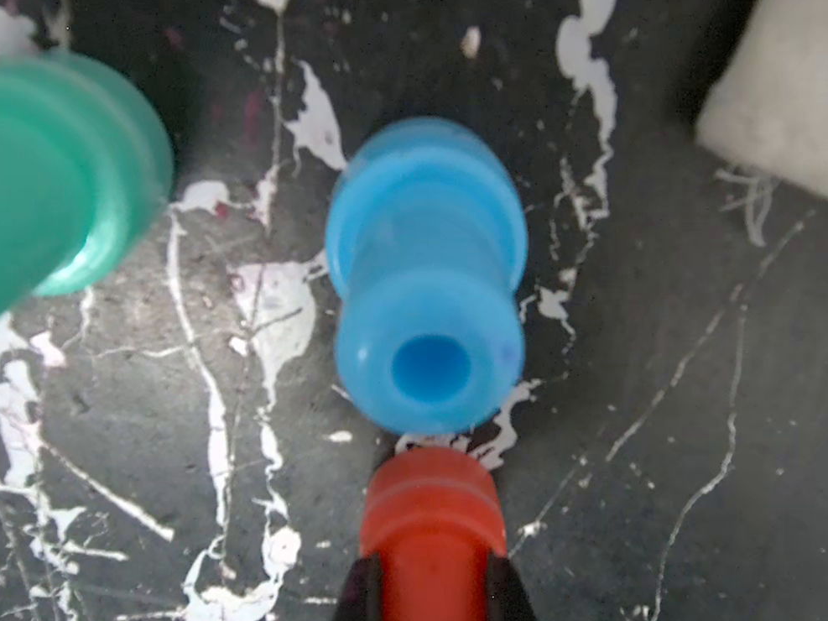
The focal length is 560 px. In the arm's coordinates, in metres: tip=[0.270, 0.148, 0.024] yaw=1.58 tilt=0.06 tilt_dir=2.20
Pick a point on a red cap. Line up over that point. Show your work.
Red cap: at (430, 526)
Going straight down, the gripper lands at: (447, 587)
Gap right in the image ≈ -0.003 m
Gap up in the image ≈ 0.014 m
Image right, in the arm's axes = (cos(yaw), sin(yaw)) = (cos(1.58), sin(1.58)) = (-0.009, 1.000)
Image up, in the arm's axes = (-sin(yaw), cos(yaw)) = (-1.000, -0.009)
Move = gap right × image right + gap up × image up = -0.003 × (-0.009, 1.000) + 0.014 × (-1.000, -0.009) = (-0.014, -0.003) m
Target = tip + move = (0.270, 0.148) + (-0.014, -0.003) = (0.256, 0.145) m
Length of the move = √((-0.014)² + (-0.003)²) = 0.014 m
Lined up before the move (within 0.02 m)? 0.014 < 0.02, so yes
